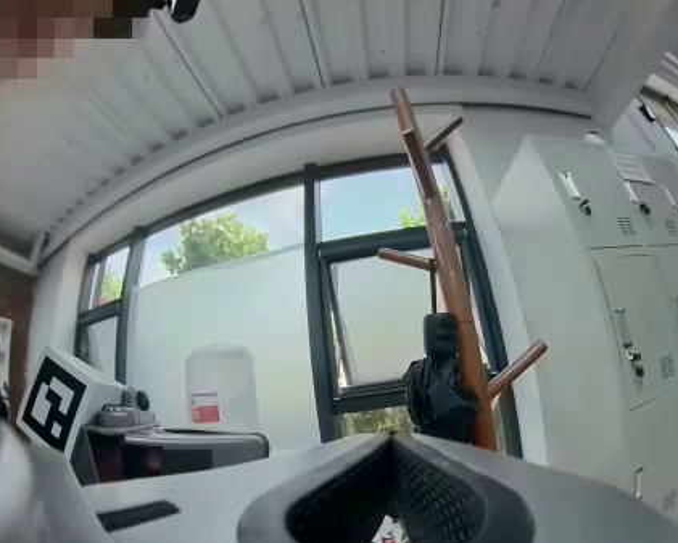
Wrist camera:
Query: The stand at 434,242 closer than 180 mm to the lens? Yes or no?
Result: No
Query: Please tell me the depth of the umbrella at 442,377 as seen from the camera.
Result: Approximately 211 mm.
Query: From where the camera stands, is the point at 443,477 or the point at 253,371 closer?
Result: The point at 443,477 is closer.
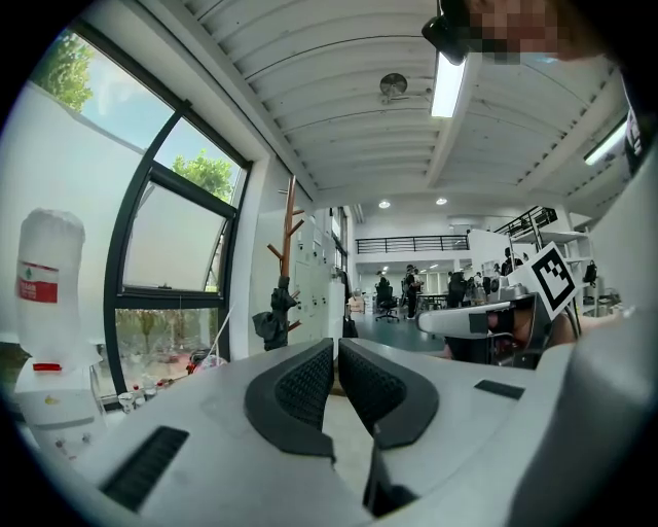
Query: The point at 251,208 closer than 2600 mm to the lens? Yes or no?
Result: Yes
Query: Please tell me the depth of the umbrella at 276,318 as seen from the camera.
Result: Approximately 497 mm.
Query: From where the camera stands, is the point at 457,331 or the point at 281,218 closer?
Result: The point at 457,331 is closer.
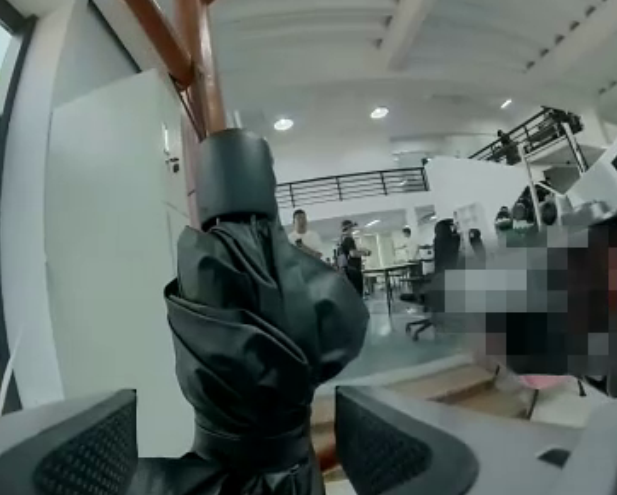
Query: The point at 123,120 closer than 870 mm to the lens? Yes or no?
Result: Yes
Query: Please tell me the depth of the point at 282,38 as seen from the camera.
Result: Approximately 1714 mm.
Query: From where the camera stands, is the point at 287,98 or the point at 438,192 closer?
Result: The point at 287,98 is closer.
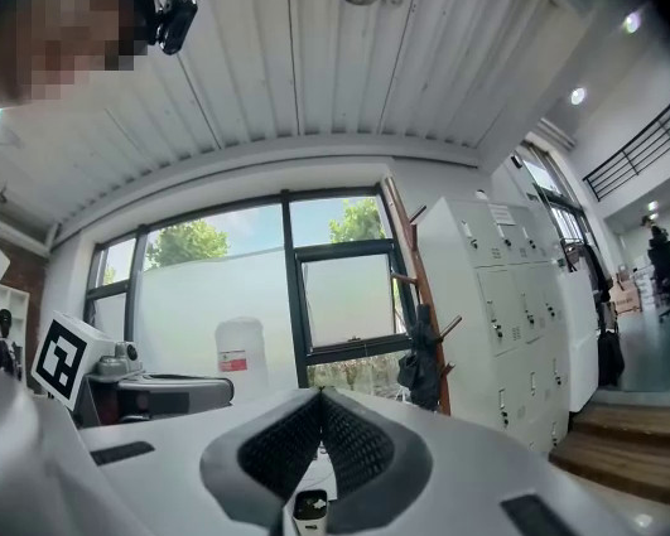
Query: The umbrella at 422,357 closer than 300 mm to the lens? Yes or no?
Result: No
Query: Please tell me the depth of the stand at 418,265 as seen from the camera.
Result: Approximately 570 mm.
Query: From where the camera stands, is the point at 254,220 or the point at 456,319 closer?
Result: The point at 456,319 is closer.
